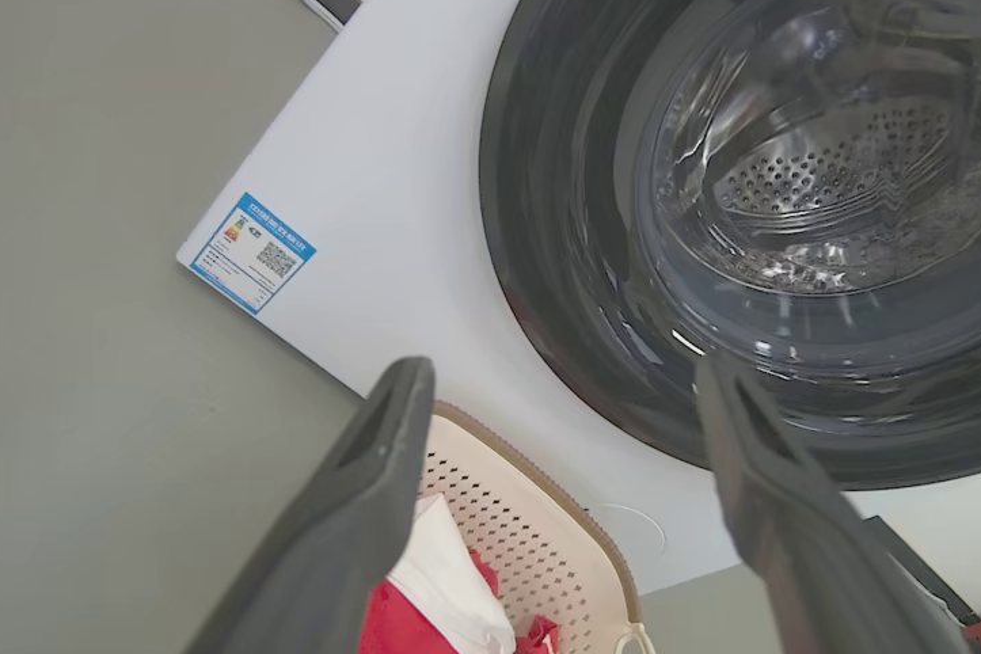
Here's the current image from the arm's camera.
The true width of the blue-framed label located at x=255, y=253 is 6.7 centimeters.
